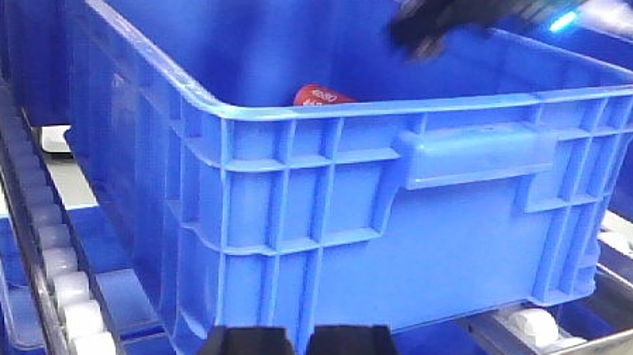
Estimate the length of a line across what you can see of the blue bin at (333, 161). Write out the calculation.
Actual size: about 43.4 cm
Opposite edges: (82, 165), (620, 158)
Size in pixels = sqrt((620 - 82)^2 + (165 - 158)^2) = 538 px
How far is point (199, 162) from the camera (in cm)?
36.2
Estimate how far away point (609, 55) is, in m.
0.670
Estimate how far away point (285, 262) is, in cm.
38.4
